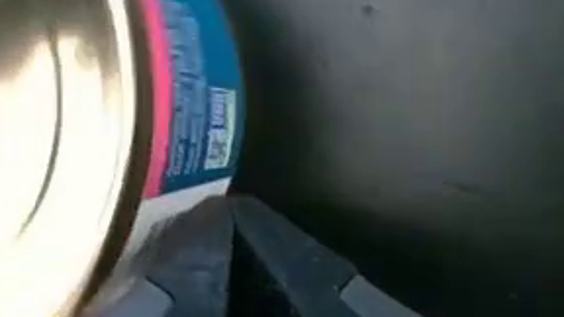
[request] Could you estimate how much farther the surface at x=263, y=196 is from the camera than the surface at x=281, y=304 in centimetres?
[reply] 4.7 cm
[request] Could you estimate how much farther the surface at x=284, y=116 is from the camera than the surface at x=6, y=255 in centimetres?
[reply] 2.4 cm
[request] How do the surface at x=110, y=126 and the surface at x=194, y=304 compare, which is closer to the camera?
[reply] the surface at x=194, y=304
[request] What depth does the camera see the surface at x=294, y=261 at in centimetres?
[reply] 8.0 cm
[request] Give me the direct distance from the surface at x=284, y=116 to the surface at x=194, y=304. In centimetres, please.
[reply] 5.7 cm
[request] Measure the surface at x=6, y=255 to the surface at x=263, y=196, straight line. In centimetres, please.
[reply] 4.8 cm
